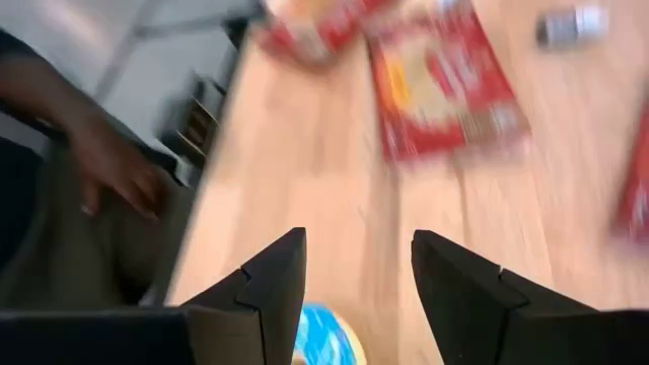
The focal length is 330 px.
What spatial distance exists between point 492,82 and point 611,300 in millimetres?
165

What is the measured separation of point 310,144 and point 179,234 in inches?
5.63

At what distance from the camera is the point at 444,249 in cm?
8.6

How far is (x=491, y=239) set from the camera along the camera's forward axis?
8.59 inches

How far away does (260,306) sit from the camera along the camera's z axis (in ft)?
0.194

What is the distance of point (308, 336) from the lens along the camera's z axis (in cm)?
21.8

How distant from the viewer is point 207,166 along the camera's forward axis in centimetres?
31.7

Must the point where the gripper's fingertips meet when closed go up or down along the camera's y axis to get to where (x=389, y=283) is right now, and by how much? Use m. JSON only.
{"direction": "down", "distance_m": 0.050}

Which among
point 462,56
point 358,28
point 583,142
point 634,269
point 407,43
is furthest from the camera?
point 358,28

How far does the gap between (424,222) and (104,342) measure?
0.222 meters

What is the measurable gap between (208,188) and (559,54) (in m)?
0.319

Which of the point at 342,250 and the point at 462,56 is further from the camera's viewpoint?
the point at 462,56

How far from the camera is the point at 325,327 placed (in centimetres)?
21.7

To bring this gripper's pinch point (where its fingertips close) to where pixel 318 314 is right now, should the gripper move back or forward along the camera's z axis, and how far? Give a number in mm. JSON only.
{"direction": "forward", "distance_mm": 113}

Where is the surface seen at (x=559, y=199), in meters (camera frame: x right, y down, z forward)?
(0.155, 0.010, 0.216)

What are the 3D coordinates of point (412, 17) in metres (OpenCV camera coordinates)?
(0.085, -0.163, 0.319)

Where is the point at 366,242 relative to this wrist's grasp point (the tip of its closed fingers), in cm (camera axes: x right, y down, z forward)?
(2.0, 2.5, 13.2)

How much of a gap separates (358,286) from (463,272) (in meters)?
0.166

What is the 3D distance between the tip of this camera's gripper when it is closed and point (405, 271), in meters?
0.131

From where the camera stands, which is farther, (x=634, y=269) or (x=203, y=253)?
(x=203, y=253)

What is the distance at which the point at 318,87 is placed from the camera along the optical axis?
318 millimetres

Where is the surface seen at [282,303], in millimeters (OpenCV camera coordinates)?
(-10, 27, 73)

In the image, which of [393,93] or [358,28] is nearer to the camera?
[393,93]

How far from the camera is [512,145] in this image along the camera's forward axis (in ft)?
0.788

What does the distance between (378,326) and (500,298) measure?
0.171 metres

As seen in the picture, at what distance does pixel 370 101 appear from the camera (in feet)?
0.962

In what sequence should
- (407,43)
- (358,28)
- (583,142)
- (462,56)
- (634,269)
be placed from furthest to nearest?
(358,28), (407,43), (462,56), (583,142), (634,269)
